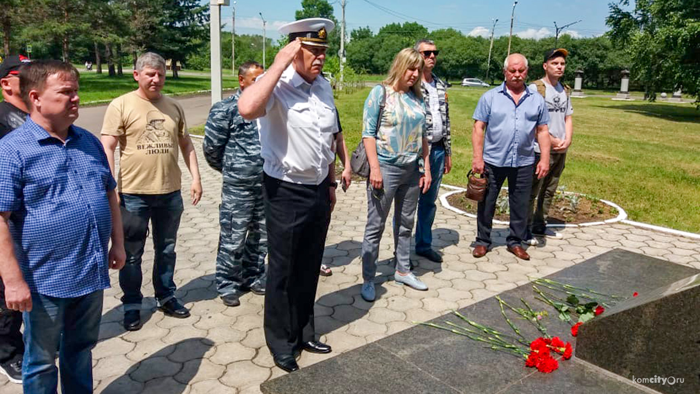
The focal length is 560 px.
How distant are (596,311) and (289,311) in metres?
2.10

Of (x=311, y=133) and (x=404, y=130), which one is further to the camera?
(x=404, y=130)

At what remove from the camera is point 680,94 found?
3903cm

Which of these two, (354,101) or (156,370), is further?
(354,101)

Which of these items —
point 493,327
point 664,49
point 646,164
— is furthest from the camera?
point 664,49

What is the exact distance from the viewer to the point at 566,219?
690 cm

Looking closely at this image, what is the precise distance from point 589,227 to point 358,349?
435cm

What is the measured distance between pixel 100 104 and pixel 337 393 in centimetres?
2160

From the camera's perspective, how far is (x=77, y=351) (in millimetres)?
2580

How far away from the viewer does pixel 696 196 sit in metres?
8.73

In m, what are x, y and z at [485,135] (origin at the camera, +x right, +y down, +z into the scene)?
(1.30, -0.59, 5.31)

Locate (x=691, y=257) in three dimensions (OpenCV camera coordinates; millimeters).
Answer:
(3465, 613, 5645)

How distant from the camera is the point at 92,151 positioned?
2520mm

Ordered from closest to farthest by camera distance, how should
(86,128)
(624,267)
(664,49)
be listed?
(624,267) < (86,128) < (664,49)

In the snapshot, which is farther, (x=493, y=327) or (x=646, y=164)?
(x=646, y=164)

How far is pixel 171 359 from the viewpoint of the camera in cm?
340

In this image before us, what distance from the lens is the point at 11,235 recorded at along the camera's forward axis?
91.5 inches

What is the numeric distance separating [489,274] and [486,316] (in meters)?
1.26

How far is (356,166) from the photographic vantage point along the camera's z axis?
4258mm

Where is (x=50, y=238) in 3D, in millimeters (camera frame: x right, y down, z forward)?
(-1262, 176, 2344)

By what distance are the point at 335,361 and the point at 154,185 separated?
1.64m

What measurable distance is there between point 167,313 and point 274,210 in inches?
56.4

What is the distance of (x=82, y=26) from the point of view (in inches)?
1131
